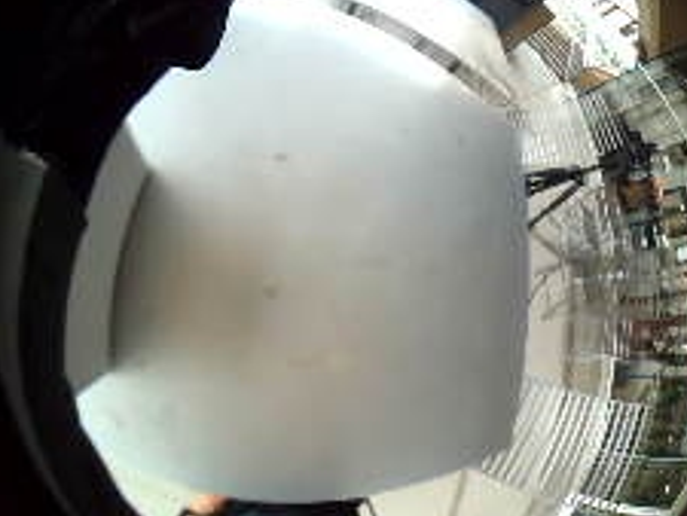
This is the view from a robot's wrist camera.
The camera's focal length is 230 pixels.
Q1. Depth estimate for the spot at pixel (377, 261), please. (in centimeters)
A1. Looks like 36.9 centimeters.

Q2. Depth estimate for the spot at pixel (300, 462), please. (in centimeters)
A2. Looks like 28.1 centimeters.

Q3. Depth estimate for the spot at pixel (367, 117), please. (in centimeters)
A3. Looks like 40.0 centimeters.

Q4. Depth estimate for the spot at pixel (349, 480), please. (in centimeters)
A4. Looks like 29.2 centimeters.

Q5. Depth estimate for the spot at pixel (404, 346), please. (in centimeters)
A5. Looks like 36.0 centimeters.

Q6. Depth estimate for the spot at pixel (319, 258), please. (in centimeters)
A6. Looks like 34.3 centimeters.

